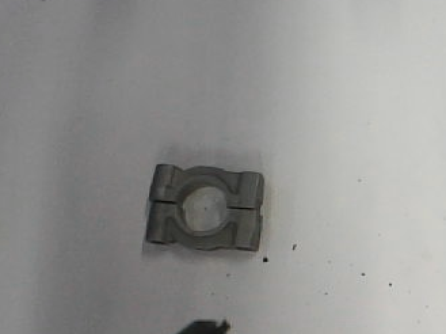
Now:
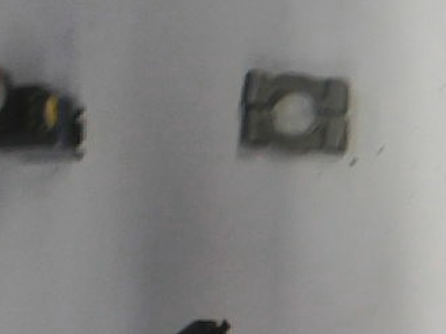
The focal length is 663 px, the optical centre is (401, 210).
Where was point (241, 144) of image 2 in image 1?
[147, 242]
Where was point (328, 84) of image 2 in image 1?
[242, 176]
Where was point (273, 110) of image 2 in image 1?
[183, 205]
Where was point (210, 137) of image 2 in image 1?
[115, 234]
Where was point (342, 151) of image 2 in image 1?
[254, 248]
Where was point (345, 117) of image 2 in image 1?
[258, 211]
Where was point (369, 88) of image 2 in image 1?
[283, 184]
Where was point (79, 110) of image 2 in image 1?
out of view
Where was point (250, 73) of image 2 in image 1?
[158, 169]
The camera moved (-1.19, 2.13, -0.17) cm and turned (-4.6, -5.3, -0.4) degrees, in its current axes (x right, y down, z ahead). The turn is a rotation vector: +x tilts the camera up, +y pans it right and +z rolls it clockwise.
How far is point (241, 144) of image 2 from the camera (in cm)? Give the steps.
Same point in image 1: (147, 242)
Lens distortion: small
With the camera's turn undone = (147, 242) rotated by (4.6, 5.3, 0.4) degrees = (215, 187)
Shift in y = 187 - 144 = 43 px
Pixels from centre = 187 - 210 = -23 px
Depth = (focal length · move down - pixels from centre · move ahead) / shift = (663 · 2.13 - (-23) · (-0.17)) / 43 = (1412.19 - 3.91) / 43 = 1408.28 / 43 = 32.8 cm
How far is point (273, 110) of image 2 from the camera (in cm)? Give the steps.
Same point in image 1: (183, 205)
Lens distortion: small
With the camera's turn undone = (183, 205) rotated by (4.6, 5.3, 0.4) degrees = (249, 151)
Shift in y = 151 - 110 = 41 px
Pixels from centre = 151 - 210 = -59 px
Depth = (focal length · move down - pixels from centre · move ahead) / shift = (663 · 2.13 - (-59) · (-0.17)) / 41 = (1412.19 - 10.03) / 41 = 1402.16 / 41 = 34.2 cm
